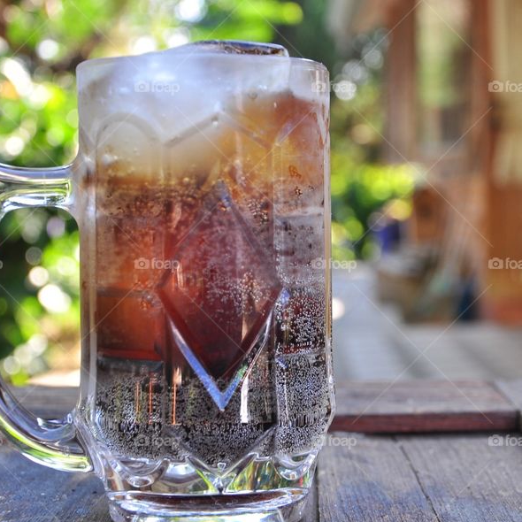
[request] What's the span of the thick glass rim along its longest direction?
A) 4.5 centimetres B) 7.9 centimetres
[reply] B
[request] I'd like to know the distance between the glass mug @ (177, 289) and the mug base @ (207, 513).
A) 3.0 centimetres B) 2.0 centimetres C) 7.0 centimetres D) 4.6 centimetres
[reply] C
